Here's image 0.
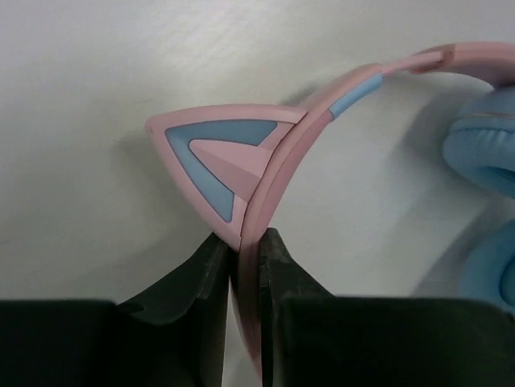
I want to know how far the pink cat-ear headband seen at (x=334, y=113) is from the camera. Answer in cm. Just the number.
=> 13.4
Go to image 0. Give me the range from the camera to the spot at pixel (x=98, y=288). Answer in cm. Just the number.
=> 16.2
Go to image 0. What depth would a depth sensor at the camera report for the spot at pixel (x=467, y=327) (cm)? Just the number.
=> 3.3
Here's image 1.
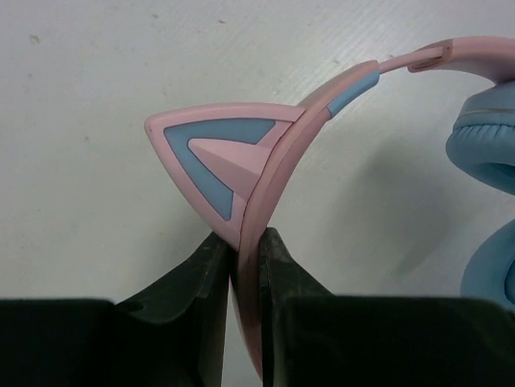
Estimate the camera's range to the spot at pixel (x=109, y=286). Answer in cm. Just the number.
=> 28.5
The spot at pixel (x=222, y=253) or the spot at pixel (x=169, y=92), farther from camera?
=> spot at pixel (x=169, y=92)
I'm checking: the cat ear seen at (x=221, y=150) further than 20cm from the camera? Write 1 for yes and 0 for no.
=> 0
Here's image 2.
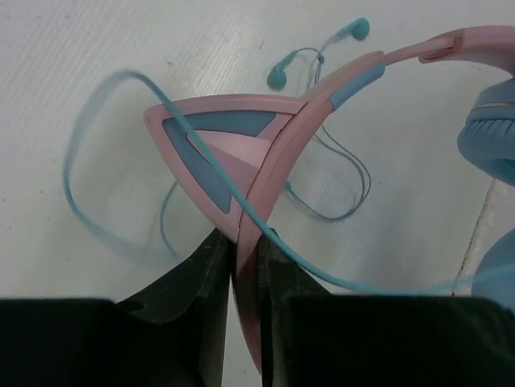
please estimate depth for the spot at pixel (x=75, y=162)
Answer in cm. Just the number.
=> 28.7
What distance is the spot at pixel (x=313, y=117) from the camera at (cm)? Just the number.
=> 13.2
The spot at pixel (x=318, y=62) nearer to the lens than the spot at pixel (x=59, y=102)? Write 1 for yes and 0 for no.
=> 0
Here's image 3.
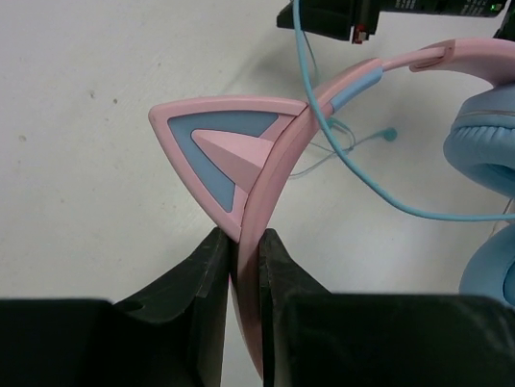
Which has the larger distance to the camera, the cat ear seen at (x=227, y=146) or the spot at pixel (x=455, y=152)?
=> spot at pixel (x=455, y=152)
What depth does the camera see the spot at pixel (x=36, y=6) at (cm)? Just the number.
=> 44.1
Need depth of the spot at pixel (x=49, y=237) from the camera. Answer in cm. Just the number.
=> 40.0
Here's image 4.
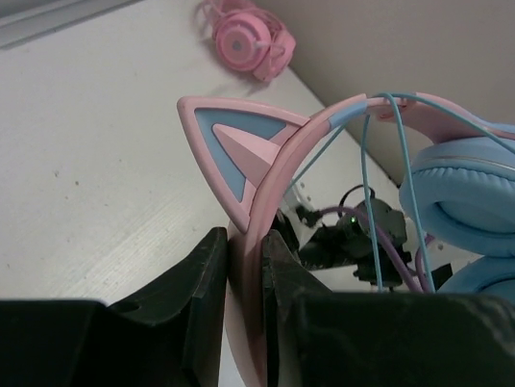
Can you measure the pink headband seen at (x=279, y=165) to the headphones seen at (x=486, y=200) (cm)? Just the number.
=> 12.3
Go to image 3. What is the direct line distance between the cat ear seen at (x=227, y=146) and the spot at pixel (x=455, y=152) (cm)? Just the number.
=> 11.2
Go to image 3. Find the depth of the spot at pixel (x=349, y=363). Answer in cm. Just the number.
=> 3.2
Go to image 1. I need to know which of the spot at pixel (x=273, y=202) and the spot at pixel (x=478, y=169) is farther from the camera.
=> spot at pixel (x=478, y=169)
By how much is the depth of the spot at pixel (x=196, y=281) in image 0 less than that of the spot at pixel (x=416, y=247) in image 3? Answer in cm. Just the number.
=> 39.0
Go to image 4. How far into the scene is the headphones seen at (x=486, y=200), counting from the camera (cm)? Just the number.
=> 19.3
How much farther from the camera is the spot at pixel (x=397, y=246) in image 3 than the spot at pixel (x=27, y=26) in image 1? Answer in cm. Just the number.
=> 20.0
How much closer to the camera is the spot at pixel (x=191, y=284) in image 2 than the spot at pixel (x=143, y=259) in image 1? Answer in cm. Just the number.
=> 19.4
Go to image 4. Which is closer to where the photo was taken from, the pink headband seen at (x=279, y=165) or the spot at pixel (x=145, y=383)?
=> spot at pixel (x=145, y=383)
